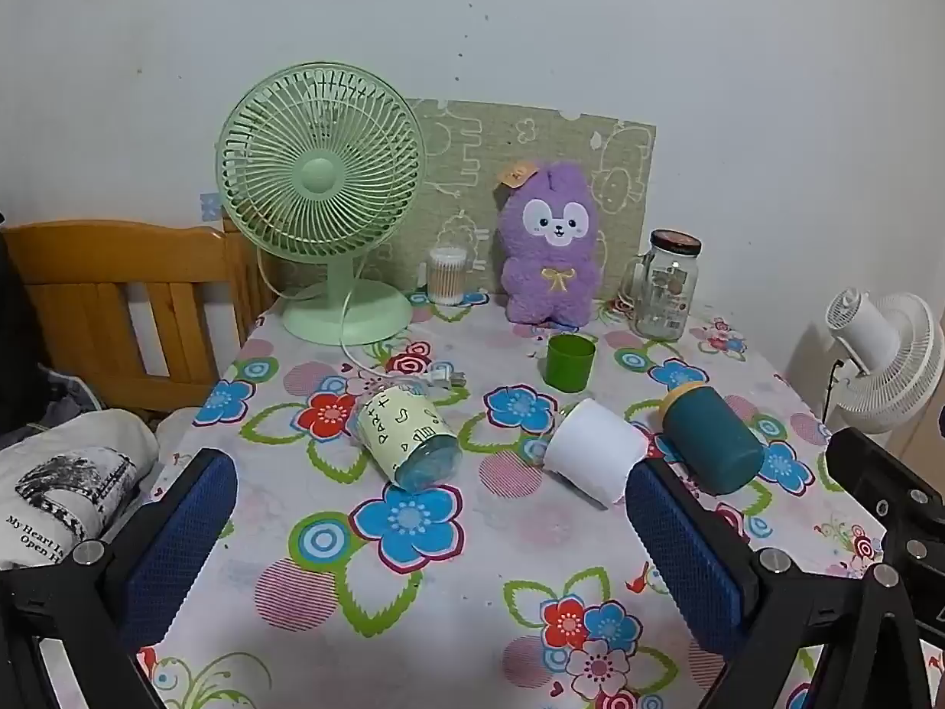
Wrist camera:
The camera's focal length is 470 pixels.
Prompt: Splitting the image down the middle and listing items per half, on which half's list, right or left, does the green fan appear?
A. right
B. left
Response: B.

Prompt: If you stood behind the camera looking the way it points, which hand would be on the side of the green fan: left or right?
A. right
B. left
Response: B.

